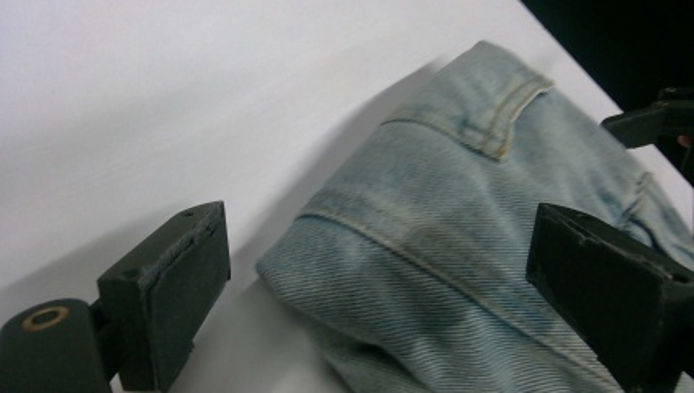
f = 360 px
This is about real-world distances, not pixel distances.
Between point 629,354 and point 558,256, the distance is 2.5cm.
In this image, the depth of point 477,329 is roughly 10.3cm.
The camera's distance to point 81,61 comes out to 12.4cm.
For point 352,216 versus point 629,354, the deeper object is point 352,216.
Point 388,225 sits 11.0cm from the camera.
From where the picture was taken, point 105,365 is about 5.3cm away.
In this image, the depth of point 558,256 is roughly 8.4cm.
